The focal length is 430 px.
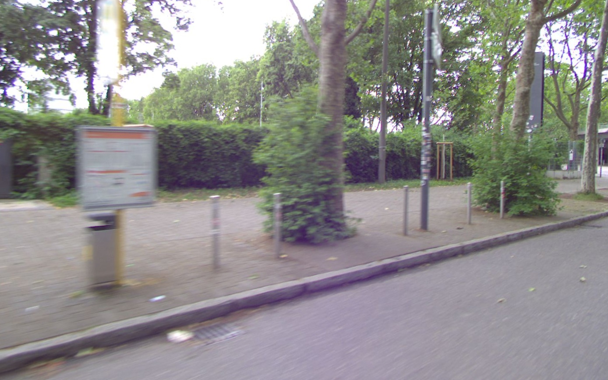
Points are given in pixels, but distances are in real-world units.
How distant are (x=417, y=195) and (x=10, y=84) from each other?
21883 millimetres

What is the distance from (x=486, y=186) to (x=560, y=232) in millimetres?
2541

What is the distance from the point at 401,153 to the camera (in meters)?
21.7

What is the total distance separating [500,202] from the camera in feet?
40.3

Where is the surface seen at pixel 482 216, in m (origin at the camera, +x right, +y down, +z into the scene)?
(4.39, 0.62, 11.05)

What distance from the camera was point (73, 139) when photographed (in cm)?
1176

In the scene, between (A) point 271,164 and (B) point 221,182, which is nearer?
(A) point 271,164

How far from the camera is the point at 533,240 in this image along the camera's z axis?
9058 mm

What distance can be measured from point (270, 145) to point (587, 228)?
8.09 meters

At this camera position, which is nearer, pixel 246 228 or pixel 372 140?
pixel 246 228

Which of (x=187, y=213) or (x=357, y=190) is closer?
(x=187, y=213)

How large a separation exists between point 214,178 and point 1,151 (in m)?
6.35

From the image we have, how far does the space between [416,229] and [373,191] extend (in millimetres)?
7466

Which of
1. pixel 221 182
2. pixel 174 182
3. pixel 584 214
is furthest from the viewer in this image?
pixel 221 182

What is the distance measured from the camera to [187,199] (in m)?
12.0

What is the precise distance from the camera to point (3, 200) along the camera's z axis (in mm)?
10273

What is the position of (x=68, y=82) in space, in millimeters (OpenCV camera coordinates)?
(-14194, -6235, 25194)

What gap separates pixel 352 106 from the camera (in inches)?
1315

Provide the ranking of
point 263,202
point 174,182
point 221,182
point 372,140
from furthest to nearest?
point 372,140 > point 221,182 > point 174,182 > point 263,202

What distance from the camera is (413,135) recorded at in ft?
78.3

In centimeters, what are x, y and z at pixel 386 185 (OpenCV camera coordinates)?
(352, -21, 1882)

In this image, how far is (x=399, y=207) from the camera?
11.9 m

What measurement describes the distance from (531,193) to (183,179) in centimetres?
1019
